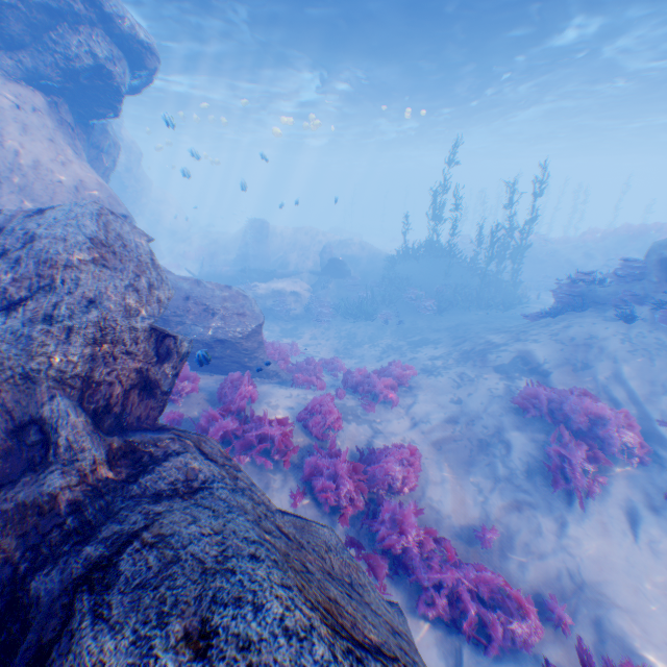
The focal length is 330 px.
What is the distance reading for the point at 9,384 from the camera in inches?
137

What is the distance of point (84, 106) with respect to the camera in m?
10.2

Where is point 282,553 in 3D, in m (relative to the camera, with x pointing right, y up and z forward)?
(-0.41, -1.79, 2.70)

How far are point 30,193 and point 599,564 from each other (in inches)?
578

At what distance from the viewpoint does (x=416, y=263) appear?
21375mm

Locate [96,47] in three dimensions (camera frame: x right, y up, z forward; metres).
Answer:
(-6.49, 7.83, 9.12)

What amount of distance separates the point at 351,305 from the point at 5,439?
1703 centimetres

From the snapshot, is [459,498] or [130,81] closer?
[459,498]

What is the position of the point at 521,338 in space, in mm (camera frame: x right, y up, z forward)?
(6619, -165, 11734)

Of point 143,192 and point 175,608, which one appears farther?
point 143,192

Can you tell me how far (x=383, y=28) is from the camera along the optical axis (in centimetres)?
1507

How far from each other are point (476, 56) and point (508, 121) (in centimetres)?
1736

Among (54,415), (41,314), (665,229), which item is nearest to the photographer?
(54,415)

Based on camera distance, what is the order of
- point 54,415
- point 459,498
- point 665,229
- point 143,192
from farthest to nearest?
1. point 143,192
2. point 665,229
3. point 459,498
4. point 54,415

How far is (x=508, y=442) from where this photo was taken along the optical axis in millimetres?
8031

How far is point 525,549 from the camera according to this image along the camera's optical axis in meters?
6.14

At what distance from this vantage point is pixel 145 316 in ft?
15.1

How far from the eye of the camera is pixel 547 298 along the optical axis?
20984 mm

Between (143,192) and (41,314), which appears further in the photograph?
(143,192)

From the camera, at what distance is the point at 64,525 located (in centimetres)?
276

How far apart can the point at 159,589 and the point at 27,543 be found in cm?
163

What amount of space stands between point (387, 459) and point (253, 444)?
2849mm

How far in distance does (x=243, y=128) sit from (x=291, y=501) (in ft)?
140
